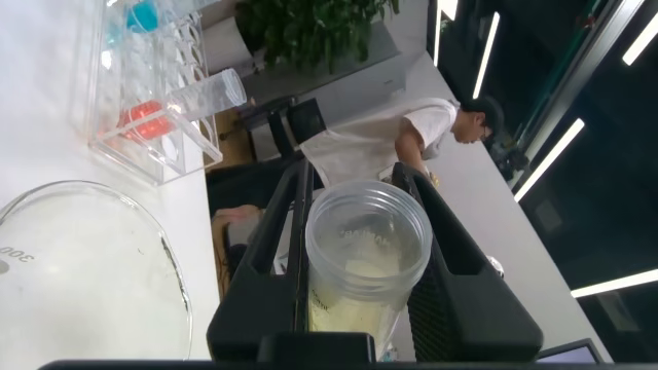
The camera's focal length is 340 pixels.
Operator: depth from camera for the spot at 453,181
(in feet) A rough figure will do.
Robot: approximately 10 feet
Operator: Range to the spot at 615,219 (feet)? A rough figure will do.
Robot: approximately 12 feet
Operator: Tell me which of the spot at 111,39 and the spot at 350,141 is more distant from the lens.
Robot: the spot at 350,141
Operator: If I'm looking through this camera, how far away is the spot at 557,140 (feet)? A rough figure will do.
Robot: approximately 14 feet
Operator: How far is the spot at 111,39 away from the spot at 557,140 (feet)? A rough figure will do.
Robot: approximately 16 feet
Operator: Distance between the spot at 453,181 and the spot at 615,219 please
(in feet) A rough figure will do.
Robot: approximately 7 feet
